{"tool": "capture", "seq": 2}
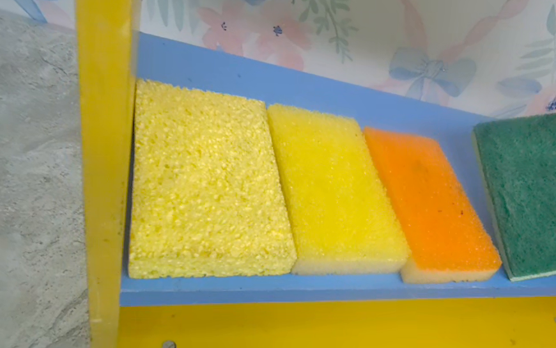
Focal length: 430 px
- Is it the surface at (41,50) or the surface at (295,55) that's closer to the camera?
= surface at (41,50)
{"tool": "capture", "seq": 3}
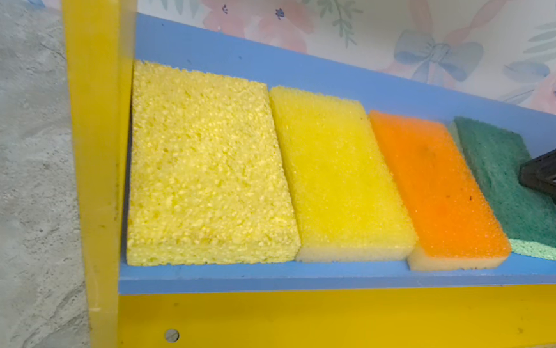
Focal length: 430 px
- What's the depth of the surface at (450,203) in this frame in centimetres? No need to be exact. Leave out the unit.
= 26
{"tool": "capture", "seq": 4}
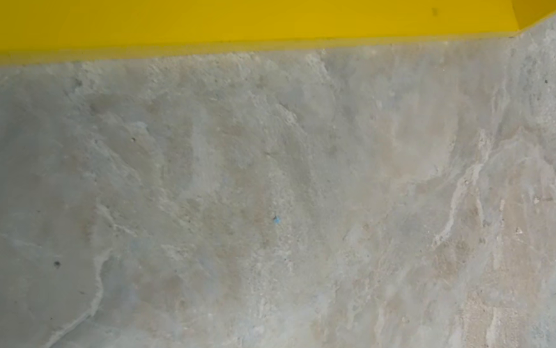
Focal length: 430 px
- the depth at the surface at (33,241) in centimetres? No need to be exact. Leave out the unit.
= 20
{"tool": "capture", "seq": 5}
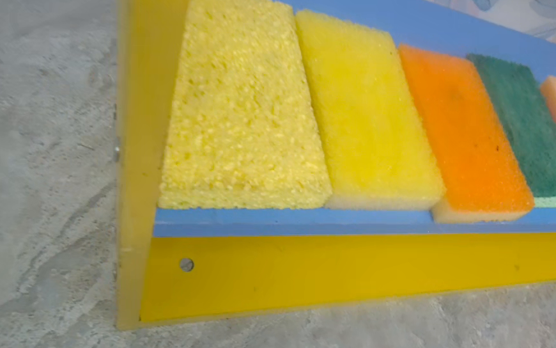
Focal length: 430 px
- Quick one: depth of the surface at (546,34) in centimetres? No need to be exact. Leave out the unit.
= 65
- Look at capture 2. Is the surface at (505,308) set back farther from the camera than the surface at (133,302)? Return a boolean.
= True
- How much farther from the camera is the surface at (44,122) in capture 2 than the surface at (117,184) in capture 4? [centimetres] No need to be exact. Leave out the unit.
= 24
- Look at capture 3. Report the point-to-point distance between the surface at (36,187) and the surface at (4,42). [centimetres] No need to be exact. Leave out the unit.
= 18
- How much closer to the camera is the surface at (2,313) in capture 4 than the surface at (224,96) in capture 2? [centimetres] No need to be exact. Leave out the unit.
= 10
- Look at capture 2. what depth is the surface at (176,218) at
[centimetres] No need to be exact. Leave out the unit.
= 22
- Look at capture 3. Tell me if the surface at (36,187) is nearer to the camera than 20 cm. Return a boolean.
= False
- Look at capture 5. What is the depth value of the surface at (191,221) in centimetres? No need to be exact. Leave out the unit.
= 20
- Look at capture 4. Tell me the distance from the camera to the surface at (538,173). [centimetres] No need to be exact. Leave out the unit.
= 37
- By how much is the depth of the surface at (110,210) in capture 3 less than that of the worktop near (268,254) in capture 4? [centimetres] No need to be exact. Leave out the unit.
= 7
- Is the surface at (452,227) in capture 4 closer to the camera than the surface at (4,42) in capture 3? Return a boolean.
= True
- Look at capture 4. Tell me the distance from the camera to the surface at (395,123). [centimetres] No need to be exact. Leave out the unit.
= 30
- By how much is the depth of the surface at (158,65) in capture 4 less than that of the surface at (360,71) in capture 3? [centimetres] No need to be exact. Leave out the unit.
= 13
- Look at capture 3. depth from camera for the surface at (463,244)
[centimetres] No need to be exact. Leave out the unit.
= 24
